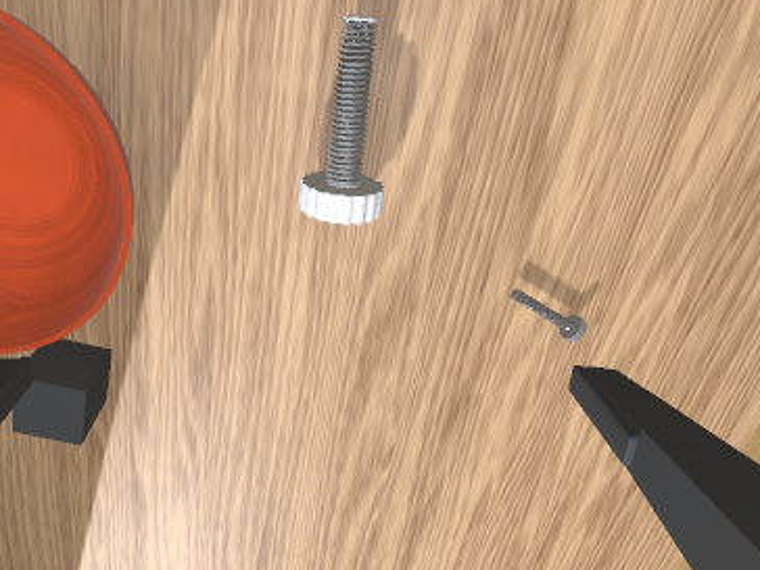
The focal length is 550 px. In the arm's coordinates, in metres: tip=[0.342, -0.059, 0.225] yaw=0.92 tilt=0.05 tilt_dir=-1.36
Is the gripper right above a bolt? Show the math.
Bolt: pixel (343, 182)
Spot straight below the gripper: (317, 139)
Gap right in the image: about 0.012 m
Gap up in the image: about -0.013 m
Image right, in the arm's axes = (cos(yaw), sin(yaw)) = (cos(0.92), sin(0.92)) = (0.606, 0.796)
Image up, in the arm's axes = (-sin(yaw), cos(yaw)) = (-0.796, 0.606)
Move = gap right * image right + gap up * image up = 0.012 * (0.606, 0.796) + (-0.013) * (-0.796, 0.606) = (0.018, 0.002) m
New position = tip + move = (0.342, -0.059) + (0.018, 0.002) = (0.360, -0.057) m
Length of the move = sqrt(0.018^2 + 0.002^2) = 0.018 m
Lined up (within 0.02 m)? 0.018 < 0.02, so yes
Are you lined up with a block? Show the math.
Block: pixel (63, 391)
Spot straight below the gripper: (317, 139)
Gap right in the image: about -0.128 m
Gap up in the image: about -0.125 m
Image right, in the arm's axes = (cos(yaw), sin(yaw)) = (cos(0.92), sin(0.92)) = (0.606, 0.796)
Image up, in the arm's axes = (-sin(yaw), cos(yaw)) = (-0.796, 0.606)
Move = gap right * image right + gap up * image up = -0.128 * (0.606, 0.796) + (-0.125) * (-0.796, 0.606) = (0.022, -0.178) m
New position = tip + move = (0.342, -0.059) + (0.022, -0.178) = (0.364, -0.237) m
Length of the move = sqrt(0.022^2 + (-0.178)^2) = 0.179 m
Lined up (within 0.02 m)? 0.179 >= 0.02, so no
